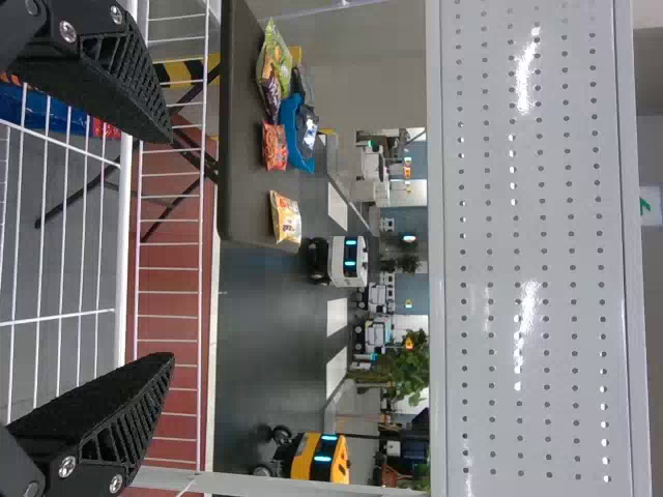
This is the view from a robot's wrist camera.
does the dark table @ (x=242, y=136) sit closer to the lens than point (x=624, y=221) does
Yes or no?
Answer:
No.
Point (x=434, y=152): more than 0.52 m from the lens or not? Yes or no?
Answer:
No.
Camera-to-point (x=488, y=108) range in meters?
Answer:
About 0.403 m.
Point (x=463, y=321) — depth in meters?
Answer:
About 0.393 m.
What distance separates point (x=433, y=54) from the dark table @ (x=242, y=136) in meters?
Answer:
About 0.941 m.
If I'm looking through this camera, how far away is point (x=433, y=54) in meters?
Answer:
About 0.413 m.
